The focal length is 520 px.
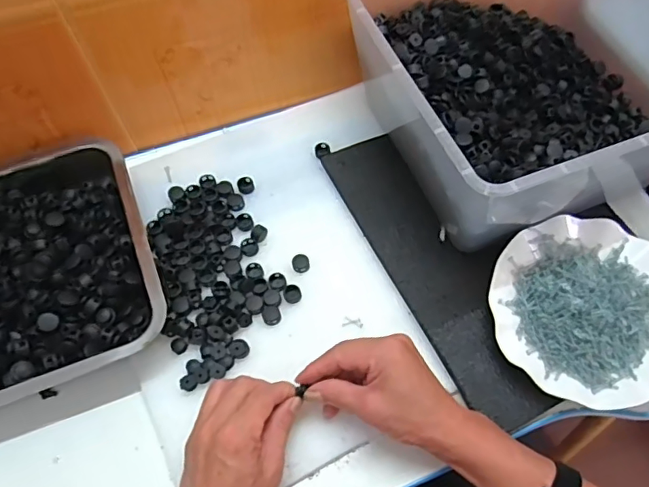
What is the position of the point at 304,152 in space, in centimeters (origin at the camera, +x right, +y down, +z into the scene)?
(-1.9, -9.8, 59.9)

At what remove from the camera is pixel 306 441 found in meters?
0.440

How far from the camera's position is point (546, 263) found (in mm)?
480

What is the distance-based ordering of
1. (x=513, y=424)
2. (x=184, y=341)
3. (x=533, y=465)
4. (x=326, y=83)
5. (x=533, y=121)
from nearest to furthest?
(x=533, y=465), (x=513, y=424), (x=184, y=341), (x=533, y=121), (x=326, y=83)

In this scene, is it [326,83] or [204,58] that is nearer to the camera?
[204,58]

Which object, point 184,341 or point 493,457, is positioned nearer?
point 493,457

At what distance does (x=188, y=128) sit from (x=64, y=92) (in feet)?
0.417

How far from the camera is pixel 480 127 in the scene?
1.689ft

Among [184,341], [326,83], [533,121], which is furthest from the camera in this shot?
[326,83]

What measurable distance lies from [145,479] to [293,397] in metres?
0.143

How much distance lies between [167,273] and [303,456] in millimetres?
219

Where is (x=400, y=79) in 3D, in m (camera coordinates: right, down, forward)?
(0.067, -0.137, 0.452)

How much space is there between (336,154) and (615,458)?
101.5 cm

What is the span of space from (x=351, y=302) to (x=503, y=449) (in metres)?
0.196

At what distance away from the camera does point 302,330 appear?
49.6 centimetres

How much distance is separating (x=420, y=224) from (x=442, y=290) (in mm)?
77

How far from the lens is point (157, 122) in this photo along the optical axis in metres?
0.614

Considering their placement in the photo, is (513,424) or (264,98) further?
(264,98)

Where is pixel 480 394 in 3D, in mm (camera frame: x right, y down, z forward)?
(140, 136, 442)

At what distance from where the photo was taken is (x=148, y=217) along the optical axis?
1.815 ft

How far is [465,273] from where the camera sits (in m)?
0.496

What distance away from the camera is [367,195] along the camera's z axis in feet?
1.838

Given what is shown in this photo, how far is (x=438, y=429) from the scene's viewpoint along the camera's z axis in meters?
0.381
